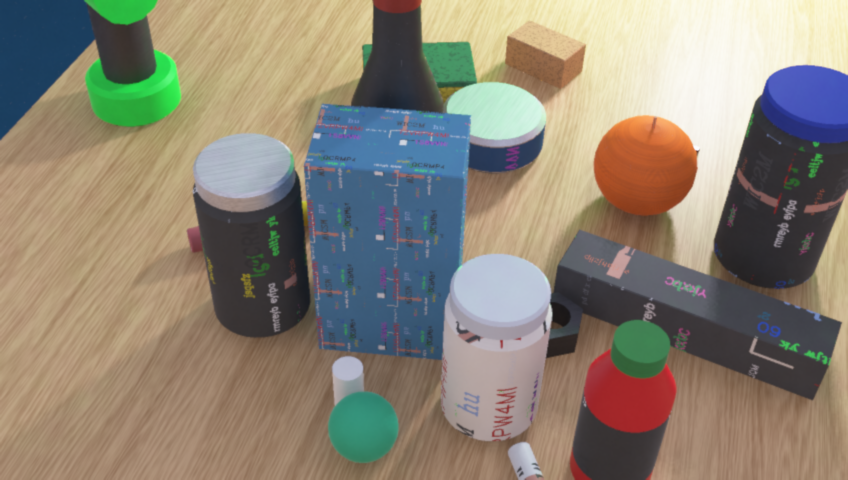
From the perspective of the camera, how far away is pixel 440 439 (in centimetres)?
64.3

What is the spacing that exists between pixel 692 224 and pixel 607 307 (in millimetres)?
131

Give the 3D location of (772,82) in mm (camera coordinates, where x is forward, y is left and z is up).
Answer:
(669, -227, 103)

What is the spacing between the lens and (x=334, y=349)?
0.692 meters

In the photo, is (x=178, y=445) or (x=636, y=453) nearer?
(x=636, y=453)

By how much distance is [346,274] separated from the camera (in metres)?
0.640

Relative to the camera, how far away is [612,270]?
0.700 m

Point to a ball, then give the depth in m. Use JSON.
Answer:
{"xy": [363, 427], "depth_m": 0.602}

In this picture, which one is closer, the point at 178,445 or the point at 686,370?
the point at 178,445

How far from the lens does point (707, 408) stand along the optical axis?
664 mm

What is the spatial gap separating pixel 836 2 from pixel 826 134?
1.496ft

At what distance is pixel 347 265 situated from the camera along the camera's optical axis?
24.99 inches

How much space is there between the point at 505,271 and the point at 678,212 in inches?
10.20

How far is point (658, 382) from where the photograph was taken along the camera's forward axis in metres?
0.553

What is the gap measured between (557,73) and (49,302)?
0.465 m

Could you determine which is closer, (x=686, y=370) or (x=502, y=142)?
(x=686, y=370)

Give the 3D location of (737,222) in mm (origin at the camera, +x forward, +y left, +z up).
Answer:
(719, -220, 12)

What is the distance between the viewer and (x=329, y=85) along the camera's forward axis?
0.914 metres
